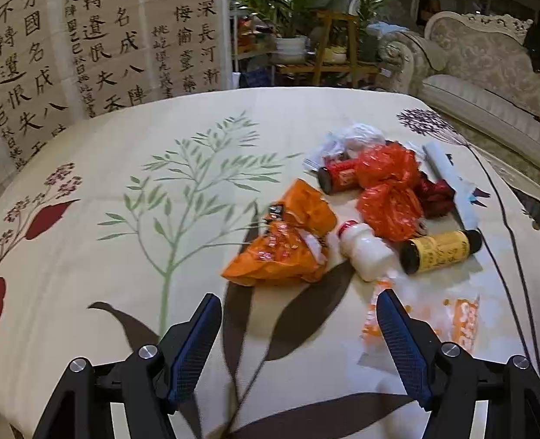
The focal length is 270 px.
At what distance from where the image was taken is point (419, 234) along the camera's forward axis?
169 millimetres

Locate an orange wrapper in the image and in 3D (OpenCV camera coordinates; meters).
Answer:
(282, 242), at (0.007, 0.013, 0.148)

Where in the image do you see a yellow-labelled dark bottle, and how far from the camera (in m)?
(440, 251), 0.150 m

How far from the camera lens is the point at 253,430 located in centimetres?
10.2

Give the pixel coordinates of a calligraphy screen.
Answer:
[57,47]

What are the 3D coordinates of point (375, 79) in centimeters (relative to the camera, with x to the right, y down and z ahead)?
(100.4, -140.5, 222.7)

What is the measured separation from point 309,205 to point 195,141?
0.215 m

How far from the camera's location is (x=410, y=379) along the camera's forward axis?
6.8 cm

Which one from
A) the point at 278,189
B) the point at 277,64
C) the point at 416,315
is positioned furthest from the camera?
the point at 277,64

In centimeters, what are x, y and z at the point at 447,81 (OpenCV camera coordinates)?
(103.3, -85.2, 117.1)

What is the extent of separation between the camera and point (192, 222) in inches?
8.21

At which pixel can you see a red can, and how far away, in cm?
(338, 177), 21.3 cm

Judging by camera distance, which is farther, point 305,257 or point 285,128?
point 285,128

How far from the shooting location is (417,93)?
1.309 meters

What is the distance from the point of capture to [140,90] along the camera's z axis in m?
0.785

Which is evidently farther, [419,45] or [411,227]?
[419,45]

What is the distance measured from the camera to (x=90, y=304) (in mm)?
155

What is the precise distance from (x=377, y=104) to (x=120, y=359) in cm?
46.0

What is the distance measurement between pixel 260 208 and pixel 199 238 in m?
0.055

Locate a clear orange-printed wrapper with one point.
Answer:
[451,316]

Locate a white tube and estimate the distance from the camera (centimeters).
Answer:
(451, 181), 19.5 centimeters

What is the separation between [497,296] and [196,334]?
201 millimetres

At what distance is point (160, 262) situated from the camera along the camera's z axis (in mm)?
182
